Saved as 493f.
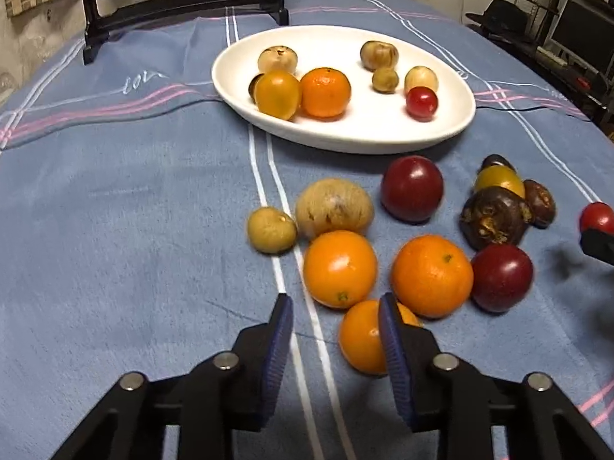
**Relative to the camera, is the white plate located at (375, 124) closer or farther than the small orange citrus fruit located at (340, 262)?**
farther

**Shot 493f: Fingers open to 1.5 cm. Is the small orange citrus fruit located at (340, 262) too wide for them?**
yes

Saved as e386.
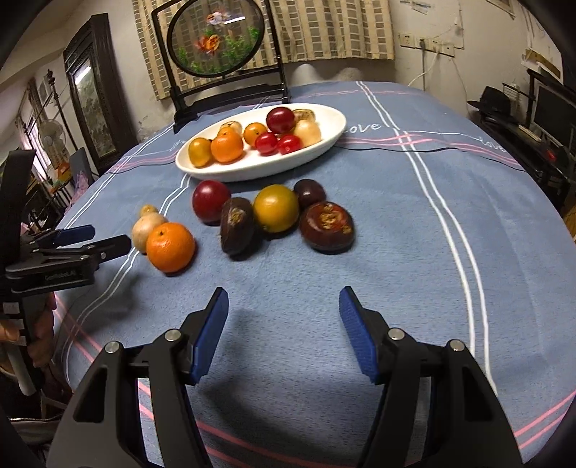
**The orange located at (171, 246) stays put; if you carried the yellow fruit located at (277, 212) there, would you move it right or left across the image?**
left

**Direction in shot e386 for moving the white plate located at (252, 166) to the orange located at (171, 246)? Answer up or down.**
down

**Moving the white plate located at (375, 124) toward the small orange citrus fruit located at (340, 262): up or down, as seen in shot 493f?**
down

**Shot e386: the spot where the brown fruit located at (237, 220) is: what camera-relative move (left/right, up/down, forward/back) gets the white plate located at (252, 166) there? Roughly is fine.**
0 cm left, then 6 cm down, then 6 cm back

